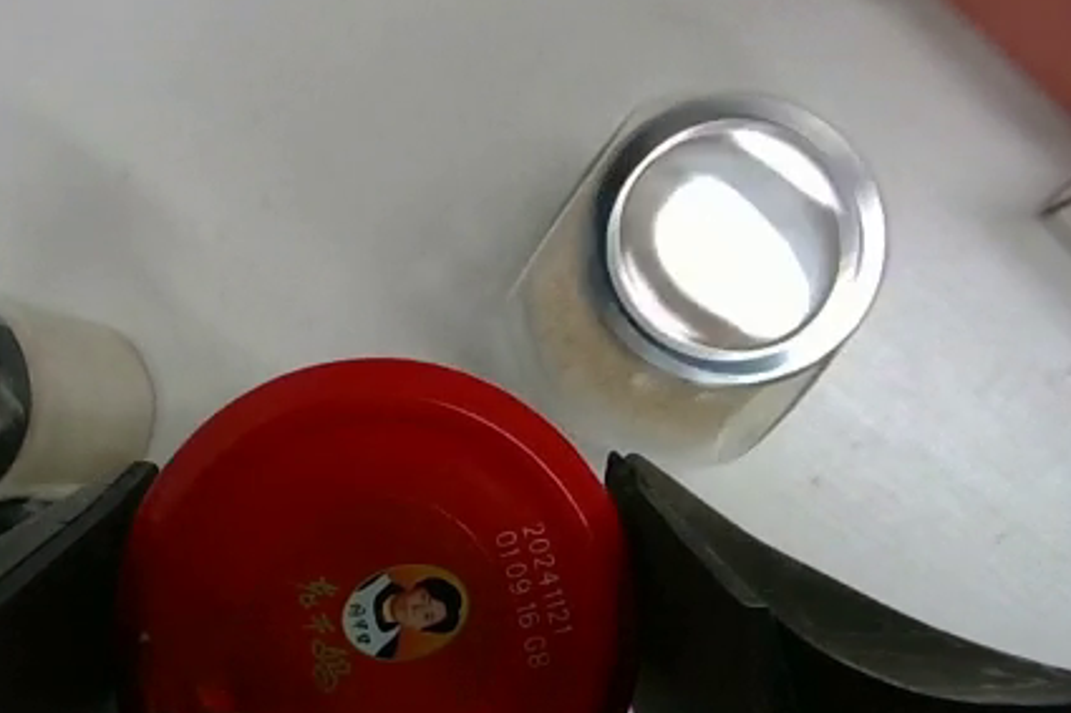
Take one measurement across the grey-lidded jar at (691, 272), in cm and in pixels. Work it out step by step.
Physical size ≈ 7.0 cm
Opposite edges: (580, 182), (817, 374)
Apparent size = √((817 - 580)² + (374 - 182)²) = 305 px
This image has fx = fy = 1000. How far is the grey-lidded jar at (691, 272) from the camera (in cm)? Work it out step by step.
Depth = focal length × physical size / apparent size = 1000 × 7.0 / 305 = 23.0 cm
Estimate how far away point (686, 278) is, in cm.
22.7
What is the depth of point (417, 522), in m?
0.122
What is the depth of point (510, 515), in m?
0.122
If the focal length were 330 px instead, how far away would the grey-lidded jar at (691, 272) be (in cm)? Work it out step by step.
Depth = focal length × physical size / apparent size = 330 × 7.0 / 305 = 7.6 cm
